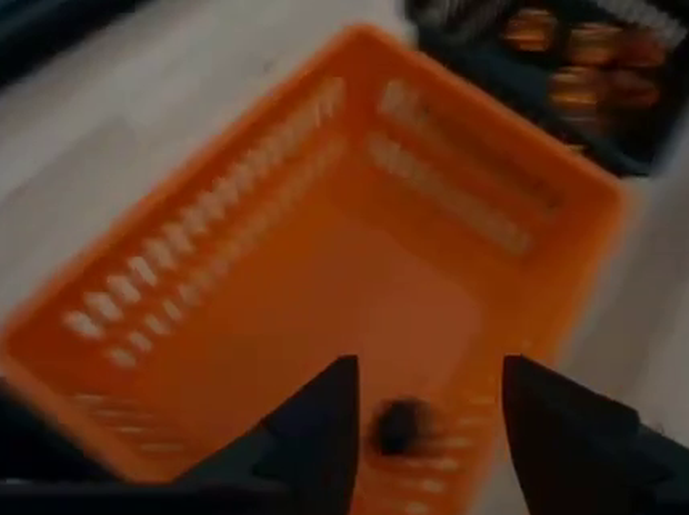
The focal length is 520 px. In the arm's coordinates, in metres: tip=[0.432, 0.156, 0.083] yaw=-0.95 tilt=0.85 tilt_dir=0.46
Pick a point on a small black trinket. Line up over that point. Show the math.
Small black trinket: at (395, 429)
Where the gripper would land: (393, 446)
Error right in the image ≈ 0.000 m
Error up in the image ≈ 0.006 m
Image right, in the arm's axes = (cos(yaw), sin(yaw)) = (cos(-0.95), sin(-0.95)) = (0.582, -0.813)
Image up, in the arm's axes = (-sin(yaw), cos(yaw)) = (0.813, 0.582)
Move = error right × image right + error up × image up = 0.000 × (0.582, -0.813) + 0.006 × (0.813, 0.582) = (0.005, 0.003) m
Target = tip + move = (0.432, 0.156) + (0.005, 0.003) = (0.437, 0.159) m
Length of the move = √(0.005² + 0.003²) = 0.006 m
Lined up before moving (within 0.02 m)? 0.006 < 0.02, so yes
